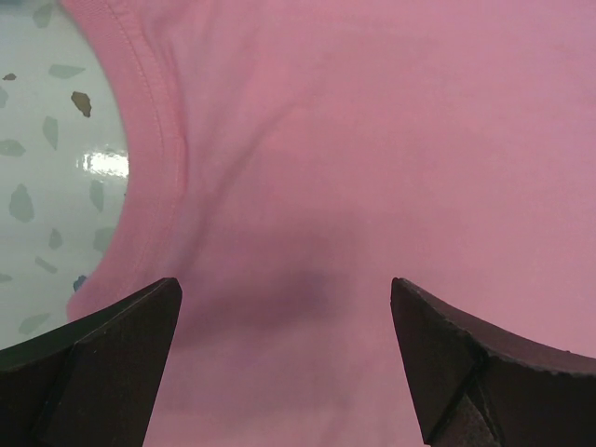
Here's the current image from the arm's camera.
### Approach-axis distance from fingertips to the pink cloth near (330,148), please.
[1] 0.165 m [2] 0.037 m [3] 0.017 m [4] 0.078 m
[4] 0.078 m

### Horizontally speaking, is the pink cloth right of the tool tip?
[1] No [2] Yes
[2] Yes

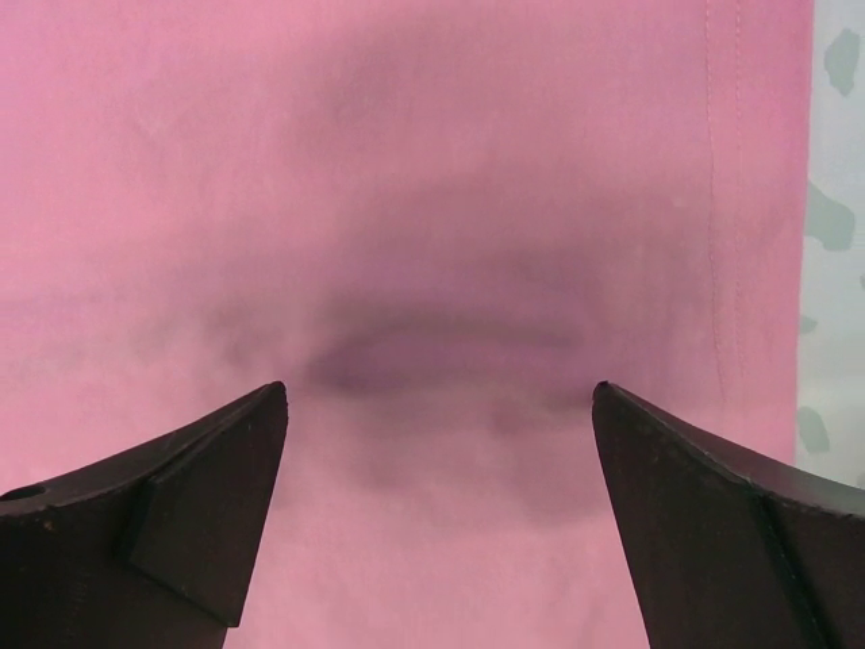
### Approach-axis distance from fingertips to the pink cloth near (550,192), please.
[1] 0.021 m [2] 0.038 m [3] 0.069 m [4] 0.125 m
[2] 0.038 m

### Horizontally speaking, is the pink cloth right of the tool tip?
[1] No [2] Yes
[2] Yes

